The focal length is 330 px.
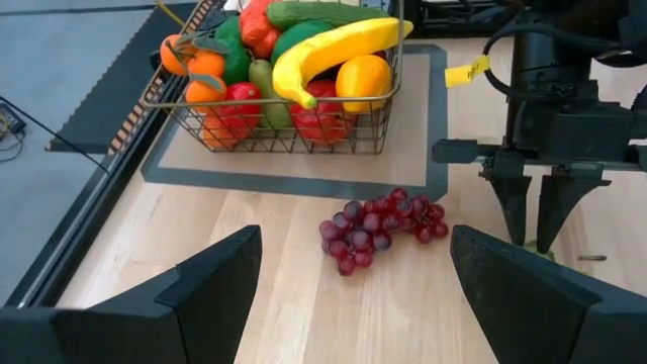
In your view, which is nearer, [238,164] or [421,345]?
[421,345]

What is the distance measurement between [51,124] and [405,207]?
96.63 inches

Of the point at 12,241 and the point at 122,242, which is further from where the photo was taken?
the point at 12,241

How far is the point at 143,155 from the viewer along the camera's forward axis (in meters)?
0.480

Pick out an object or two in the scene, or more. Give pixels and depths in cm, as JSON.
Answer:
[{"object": "purple grapes", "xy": [375, 225], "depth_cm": 31.8}]

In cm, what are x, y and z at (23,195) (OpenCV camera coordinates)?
(-158.3, 5.4, 169.6)

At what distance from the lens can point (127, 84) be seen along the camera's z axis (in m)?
2.077

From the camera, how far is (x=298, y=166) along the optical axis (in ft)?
1.399

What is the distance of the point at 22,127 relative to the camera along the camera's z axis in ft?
6.609

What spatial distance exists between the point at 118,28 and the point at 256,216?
9.484 feet

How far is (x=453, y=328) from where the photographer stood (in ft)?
0.970

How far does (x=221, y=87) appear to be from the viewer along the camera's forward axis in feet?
1.099

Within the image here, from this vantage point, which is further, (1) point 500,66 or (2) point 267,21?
(1) point 500,66

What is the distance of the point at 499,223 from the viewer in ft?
1.120

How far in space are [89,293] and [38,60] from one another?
2985 millimetres

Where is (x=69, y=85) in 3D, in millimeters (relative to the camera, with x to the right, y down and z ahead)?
(-1734, -674, 2185)

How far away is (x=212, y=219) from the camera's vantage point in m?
0.403

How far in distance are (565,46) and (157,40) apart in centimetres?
264.7
